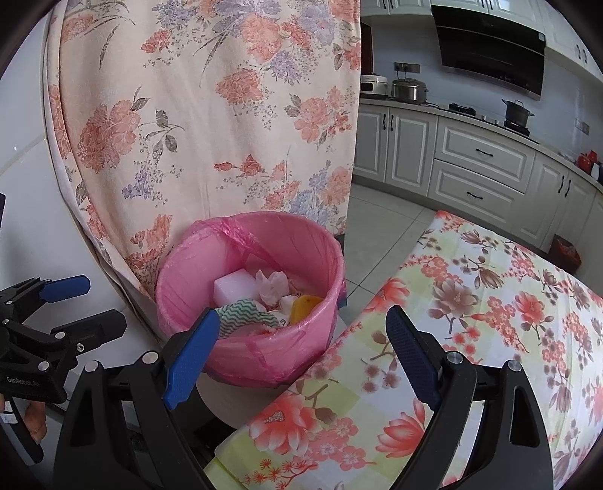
Of the pair the spot at pixel 422,126 and the spot at pixel 378,203, the one farther out is the spot at pixel 378,203.
Of the pair the spot at pixel 477,172 and the spot at pixel 159,306, the one farther out is the spot at pixel 477,172.
Of the pair the spot at pixel 493,319 and the spot at pixel 401,166, the one farther out is the spot at pixel 401,166.
The photo places the spot at pixel 201,248 at a depth of 33.7 cm.
